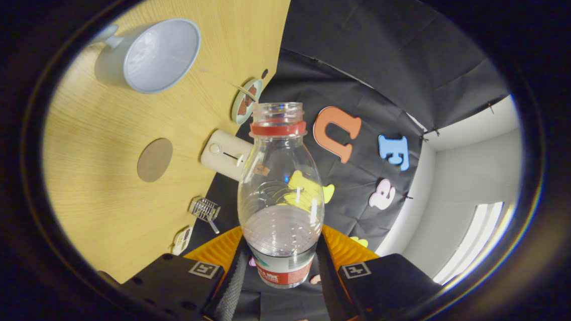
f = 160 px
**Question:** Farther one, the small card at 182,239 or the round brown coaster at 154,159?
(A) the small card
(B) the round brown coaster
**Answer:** A

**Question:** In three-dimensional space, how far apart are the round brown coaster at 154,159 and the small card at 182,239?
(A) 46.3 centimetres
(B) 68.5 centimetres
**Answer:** A

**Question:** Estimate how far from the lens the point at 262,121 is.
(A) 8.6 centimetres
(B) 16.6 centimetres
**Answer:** A

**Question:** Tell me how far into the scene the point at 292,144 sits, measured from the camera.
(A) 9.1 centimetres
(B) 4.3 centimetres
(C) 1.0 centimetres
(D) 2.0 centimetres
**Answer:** A

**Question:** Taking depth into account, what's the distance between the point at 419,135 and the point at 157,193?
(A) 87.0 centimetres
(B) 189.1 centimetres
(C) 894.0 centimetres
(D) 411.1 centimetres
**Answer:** B

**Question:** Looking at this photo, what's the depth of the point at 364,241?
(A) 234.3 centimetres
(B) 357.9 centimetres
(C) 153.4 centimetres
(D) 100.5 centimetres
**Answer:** D

